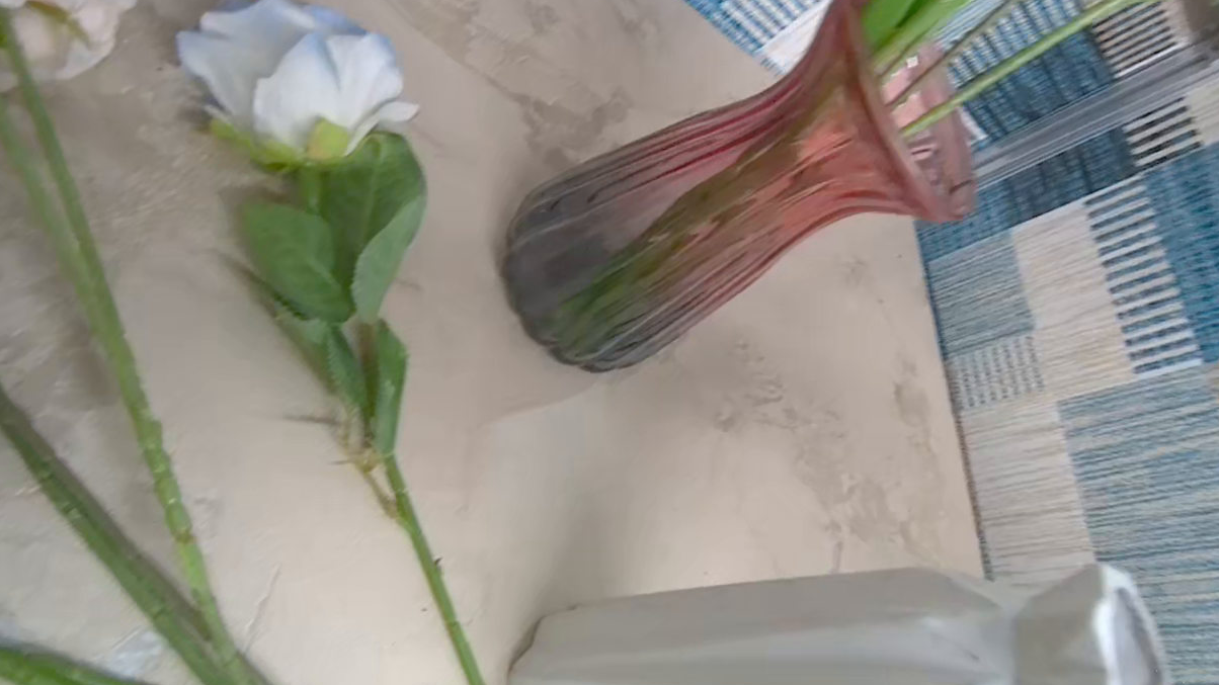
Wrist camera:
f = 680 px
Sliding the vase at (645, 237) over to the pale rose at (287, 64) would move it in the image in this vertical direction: up.
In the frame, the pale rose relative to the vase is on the left.
